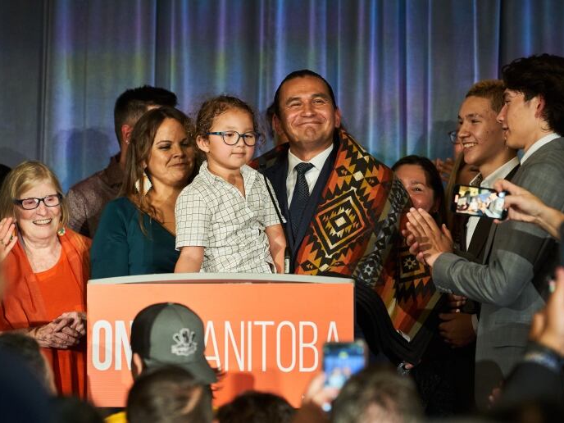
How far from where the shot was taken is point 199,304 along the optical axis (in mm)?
5372

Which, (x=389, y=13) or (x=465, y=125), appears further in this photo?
(x=389, y=13)

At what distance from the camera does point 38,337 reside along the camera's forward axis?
23.1ft

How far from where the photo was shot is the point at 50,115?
10.7 metres

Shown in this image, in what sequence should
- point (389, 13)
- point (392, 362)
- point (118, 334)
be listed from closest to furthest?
point (118, 334) < point (392, 362) < point (389, 13)

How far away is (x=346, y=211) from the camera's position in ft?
25.7

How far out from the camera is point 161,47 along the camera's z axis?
10.9 m

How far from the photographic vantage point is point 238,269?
281 inches

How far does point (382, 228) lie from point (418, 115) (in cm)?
288

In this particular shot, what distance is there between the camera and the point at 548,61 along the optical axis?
6.27 metres

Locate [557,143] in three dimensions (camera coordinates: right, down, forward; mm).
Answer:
(853, -209, 6129)

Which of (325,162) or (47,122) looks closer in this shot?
(325,162)

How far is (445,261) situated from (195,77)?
16.2 ft

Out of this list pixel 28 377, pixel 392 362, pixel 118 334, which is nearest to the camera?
pixel 28 377

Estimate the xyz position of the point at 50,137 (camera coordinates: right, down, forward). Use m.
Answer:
(-1.25, -0.40, 10.72)

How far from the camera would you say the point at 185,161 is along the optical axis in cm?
774

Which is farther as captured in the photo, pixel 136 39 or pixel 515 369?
pixel 136 39

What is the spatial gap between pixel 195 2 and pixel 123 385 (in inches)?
226

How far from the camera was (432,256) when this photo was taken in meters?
6.28

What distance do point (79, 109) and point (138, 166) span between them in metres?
3.18

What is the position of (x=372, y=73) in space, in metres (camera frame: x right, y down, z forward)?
(0.49, -0.75, 10.71)

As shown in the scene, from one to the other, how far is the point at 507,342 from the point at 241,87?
16.5 ft

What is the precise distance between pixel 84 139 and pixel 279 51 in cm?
117
